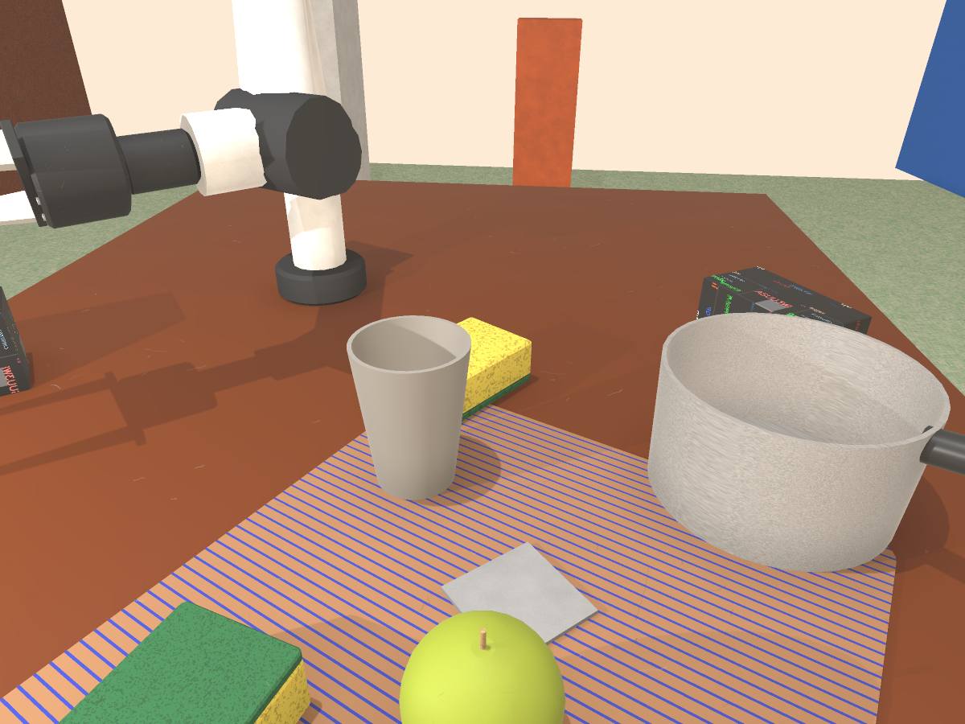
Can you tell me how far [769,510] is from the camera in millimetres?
392

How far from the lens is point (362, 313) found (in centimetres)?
72.7

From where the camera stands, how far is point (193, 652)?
12.23 inches

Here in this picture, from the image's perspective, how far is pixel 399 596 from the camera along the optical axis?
389mm

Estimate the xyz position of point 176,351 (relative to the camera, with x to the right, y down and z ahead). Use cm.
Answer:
(-29.6, -1.0, 65.0)

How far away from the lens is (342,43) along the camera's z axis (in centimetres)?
291.4

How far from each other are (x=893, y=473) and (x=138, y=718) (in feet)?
1.293

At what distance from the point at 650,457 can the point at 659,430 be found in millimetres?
33

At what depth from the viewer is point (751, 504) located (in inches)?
15.60

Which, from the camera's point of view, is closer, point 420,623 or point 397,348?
point 420,623

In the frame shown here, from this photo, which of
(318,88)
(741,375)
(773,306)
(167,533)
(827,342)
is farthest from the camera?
(318,88)

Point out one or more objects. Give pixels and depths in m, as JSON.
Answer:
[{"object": "tile", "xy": [523, 593], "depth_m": 0.389}]

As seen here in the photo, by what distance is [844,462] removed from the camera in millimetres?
364

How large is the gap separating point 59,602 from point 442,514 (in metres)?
0.229

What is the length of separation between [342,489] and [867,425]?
379 millimetres

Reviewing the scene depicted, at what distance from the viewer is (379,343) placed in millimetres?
463

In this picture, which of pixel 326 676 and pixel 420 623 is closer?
pixel 326 676

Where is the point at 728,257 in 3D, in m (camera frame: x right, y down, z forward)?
(0.325, -0.137, 0.884)
